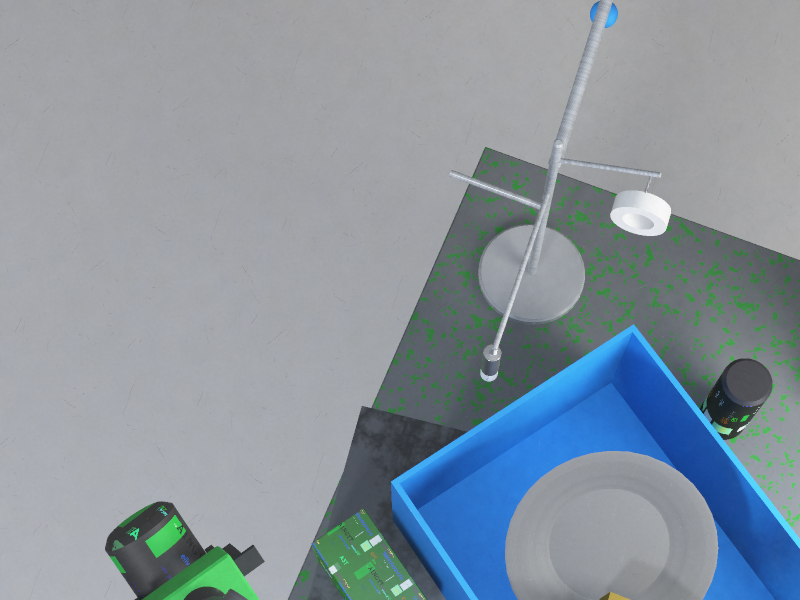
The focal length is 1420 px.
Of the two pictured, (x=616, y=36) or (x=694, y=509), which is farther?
(x=616, y=36)

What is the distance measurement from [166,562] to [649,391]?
55.8 cm

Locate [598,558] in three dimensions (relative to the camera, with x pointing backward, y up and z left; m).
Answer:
(-1.408, -0.255, -0.196)

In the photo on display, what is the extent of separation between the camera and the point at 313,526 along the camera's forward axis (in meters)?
2.29

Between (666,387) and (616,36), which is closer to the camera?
(666,387)

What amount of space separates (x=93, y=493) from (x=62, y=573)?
0.14 m

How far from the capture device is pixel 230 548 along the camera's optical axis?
1241 millimetres

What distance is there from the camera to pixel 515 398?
1618 millimetres

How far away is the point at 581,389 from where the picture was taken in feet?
5.10

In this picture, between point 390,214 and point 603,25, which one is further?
point 390,214

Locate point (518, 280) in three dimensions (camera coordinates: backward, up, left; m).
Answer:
(-1.421, 0.019, -0.118)

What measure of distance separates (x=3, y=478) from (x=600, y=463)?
1.27 m

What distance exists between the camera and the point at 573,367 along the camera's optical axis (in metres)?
1.45

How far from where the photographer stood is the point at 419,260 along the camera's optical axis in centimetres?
245.9

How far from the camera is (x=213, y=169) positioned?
2.52 metres

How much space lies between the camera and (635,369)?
1522 mm

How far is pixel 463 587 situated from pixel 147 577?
0.31 m
